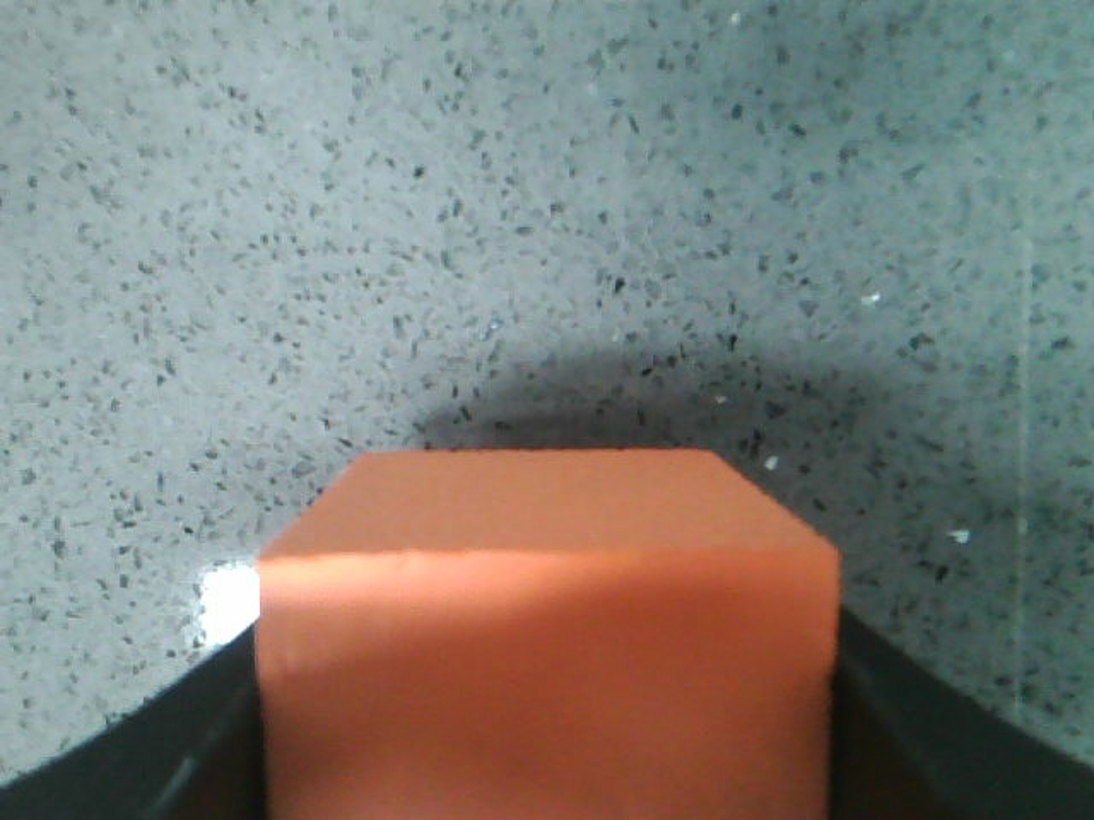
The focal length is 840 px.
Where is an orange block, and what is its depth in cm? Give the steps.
Pixel: (506, 632)
Opposite edges: (257, 634), (835, 634)
Apparent span = 835 - 257 = 578 px
Physical span: about 5.3 cm
Distance from the camera = focal length * physical span / apparent span = 840 * 5.3 / 578 = 7.7 cm
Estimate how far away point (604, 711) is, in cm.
7.7
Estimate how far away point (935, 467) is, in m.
0.150
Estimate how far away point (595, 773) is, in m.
0.077
